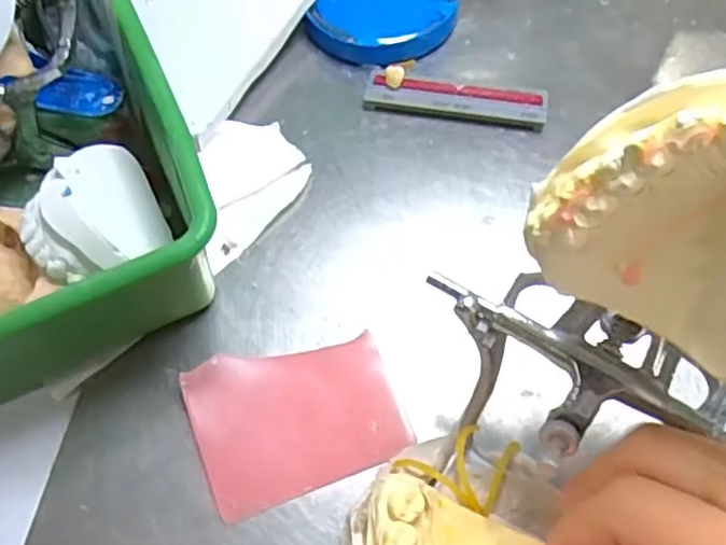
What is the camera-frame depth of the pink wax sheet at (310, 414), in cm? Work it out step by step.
Edge pixels: (197, 450), (385, 374)
Physical span across the view ~ 7.5 cm
Span in pixels = sqrt((385 - 197)**2 + (450 - 374)**2) = 203 px
Focal length ~ 710 px
Depth = focal length * physical span / span in pixels = 710 * 7.5 / 203 = 26.2 cm
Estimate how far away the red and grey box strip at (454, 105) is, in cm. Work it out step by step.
Edge pixels: (366, 87), (547, 112)
Physical span across the view ~ 8.4 cm
Span in pixels = sqrt((547 - 366)**2 + (112 - 87)**2) = 183 px
Depth = focal length * physical span / span in pixels = 710 * 8.4 / 183 = 32.6 cm
